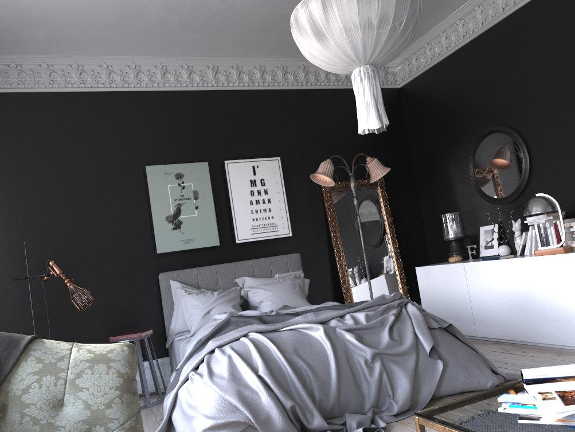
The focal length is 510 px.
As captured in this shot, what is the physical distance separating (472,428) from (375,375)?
2078 millimetres

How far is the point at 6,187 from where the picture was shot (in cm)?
552

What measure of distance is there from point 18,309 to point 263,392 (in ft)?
11.3

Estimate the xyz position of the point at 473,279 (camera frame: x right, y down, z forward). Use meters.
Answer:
(2.08, 0.71, 5.67)

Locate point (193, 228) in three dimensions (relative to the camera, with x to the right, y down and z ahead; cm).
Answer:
(-114, 15, 615)

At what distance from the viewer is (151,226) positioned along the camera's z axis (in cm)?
602

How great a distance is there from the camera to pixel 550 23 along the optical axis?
5.22 m

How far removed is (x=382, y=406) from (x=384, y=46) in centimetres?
242

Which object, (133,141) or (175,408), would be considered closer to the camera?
(175,408)

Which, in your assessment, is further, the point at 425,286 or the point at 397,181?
the point at 397,181

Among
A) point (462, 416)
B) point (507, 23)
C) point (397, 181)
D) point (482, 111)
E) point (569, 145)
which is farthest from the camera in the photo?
point (397, 181)

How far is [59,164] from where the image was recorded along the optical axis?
5.75 meters

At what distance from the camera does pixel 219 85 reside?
259 inches

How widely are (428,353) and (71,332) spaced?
12.6 feet

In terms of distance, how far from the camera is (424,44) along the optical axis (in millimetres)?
6904

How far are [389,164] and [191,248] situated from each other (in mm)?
3138

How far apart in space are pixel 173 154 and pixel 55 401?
4.70m

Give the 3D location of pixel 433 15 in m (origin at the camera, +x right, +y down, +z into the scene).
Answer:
(1.79, -2.46, 6.27)

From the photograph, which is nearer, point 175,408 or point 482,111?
point 175,408

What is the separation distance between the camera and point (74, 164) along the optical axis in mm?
5811

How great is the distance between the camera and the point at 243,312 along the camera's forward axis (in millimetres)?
5097

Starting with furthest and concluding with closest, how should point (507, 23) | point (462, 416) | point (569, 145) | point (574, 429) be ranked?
point (507, 23) → point (569, 145) → point (462, 416) → point (574, 429)

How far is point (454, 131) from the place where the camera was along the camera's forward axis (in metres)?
6.66
